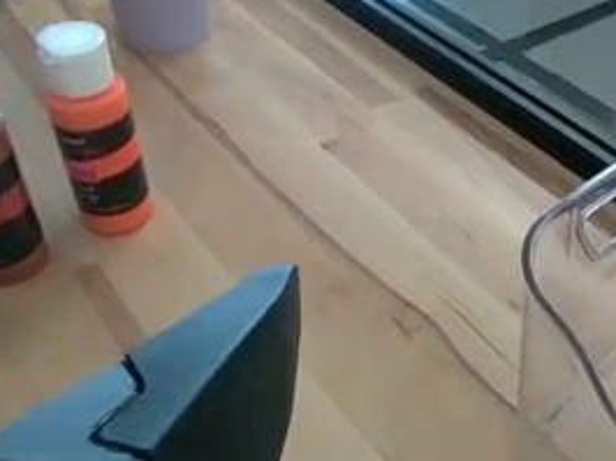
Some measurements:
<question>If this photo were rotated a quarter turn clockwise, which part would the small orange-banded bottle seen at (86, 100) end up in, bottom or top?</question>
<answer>top</answer>
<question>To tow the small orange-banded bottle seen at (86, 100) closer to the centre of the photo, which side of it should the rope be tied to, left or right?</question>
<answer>right</answer>
